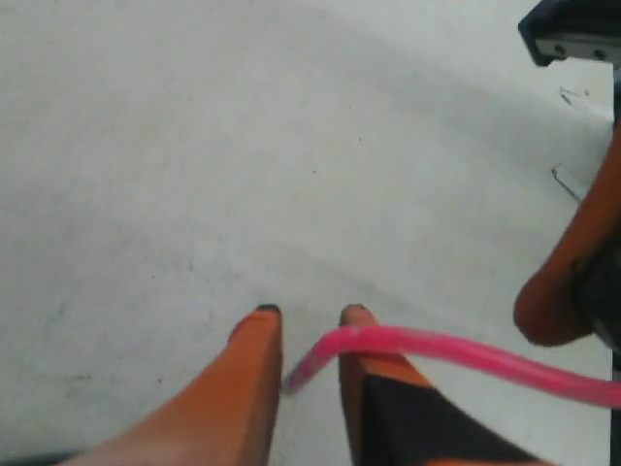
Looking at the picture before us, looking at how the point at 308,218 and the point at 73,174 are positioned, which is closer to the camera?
the point at 73,174

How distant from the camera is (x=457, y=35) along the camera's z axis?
0.432m

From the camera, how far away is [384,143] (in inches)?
13.59

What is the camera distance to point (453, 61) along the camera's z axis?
0.412 m

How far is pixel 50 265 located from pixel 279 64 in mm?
206

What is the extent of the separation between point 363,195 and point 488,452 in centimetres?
25.7

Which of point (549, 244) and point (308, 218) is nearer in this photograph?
point (308, 218)

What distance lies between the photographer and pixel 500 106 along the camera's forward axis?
1.318 ft

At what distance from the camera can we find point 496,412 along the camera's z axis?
0.275 m

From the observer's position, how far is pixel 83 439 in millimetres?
207

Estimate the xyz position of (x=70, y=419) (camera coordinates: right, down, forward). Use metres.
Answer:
(-0.102, 0.090, 0.208)

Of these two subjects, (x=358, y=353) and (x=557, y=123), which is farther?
(x=557, y=123)

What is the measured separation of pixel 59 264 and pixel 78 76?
0.124 meters

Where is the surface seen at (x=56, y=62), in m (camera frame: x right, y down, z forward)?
(-0.153, -0.091, 0.294)

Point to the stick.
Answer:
(466, 352)

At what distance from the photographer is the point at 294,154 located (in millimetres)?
316

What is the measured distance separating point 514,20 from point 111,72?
14.86 inches

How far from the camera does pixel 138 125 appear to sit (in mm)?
291
